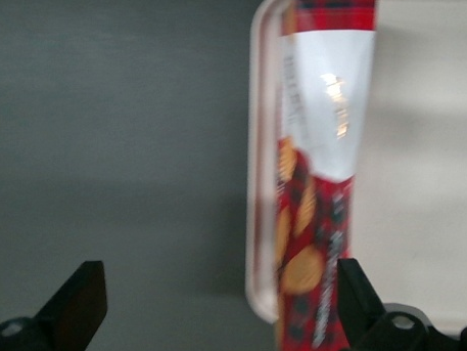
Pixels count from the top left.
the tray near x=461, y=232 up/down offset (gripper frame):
down 47 mm
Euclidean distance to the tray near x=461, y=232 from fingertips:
233 mm
